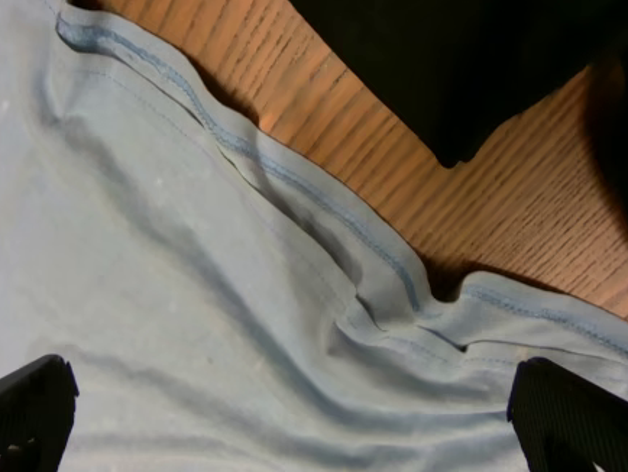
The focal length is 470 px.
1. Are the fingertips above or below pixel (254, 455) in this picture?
above
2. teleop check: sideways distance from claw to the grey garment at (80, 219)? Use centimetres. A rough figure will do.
left 11
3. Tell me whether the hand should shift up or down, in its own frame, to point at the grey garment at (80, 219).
down
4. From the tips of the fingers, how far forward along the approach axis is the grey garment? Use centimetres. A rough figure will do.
14
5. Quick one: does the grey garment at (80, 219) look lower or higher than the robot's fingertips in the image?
higher
